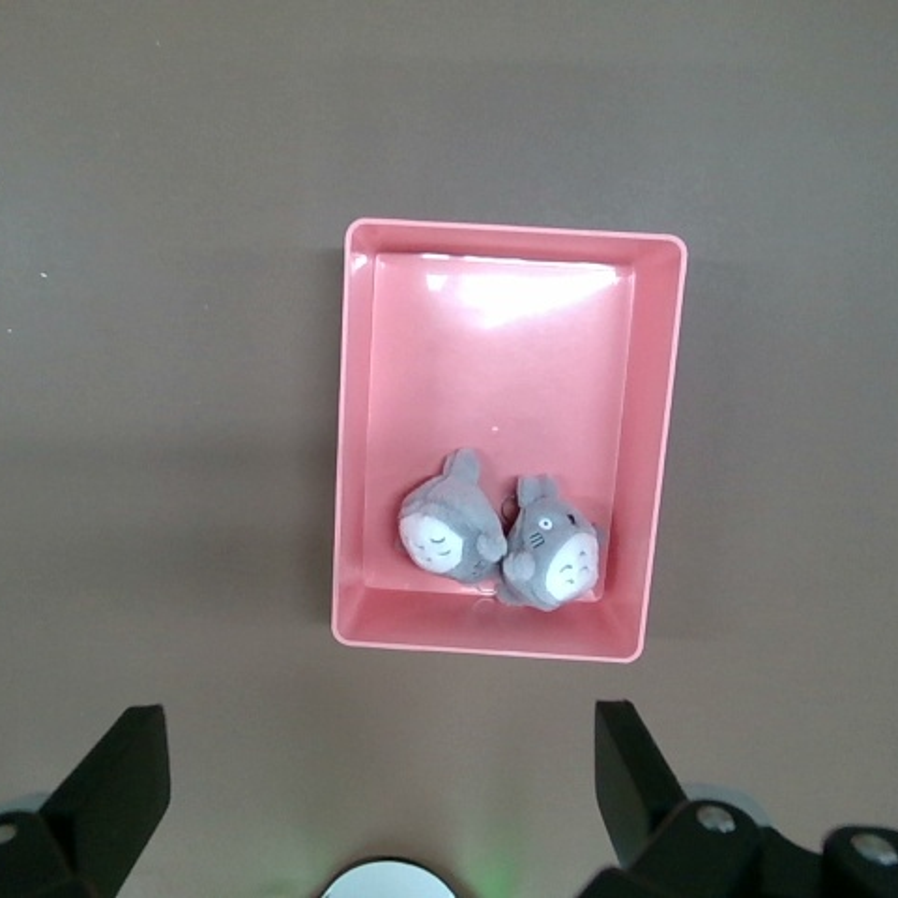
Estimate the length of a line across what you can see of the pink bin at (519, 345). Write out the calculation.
True size ≈ 24.6 cm
Edge pixels: (338, 431), (663, 449)
Size in the image = sqrt((663 - 338)^2 + (449 - 431)^2) = 325 px
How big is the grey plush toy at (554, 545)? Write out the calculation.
True size ≈ 8.7 cm
Edge pixels: (543, 608), (563, 501)
Size in the image = sqrt((563 - 543)^2 + (608 - 501)^2) = 109 px
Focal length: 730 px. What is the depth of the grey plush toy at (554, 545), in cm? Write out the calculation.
Distance from the camera = focal length * true size / size in the image = 730 * 8.7 / 109 = 58.3 cm
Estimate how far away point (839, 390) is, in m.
0.615
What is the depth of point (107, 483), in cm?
65.0
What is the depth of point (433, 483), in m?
0.604
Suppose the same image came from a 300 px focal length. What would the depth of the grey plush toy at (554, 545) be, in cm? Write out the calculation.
Distance from the camera = focal length * true size / size in the image = 300 * 8.7 / 109 = 23.9 cm
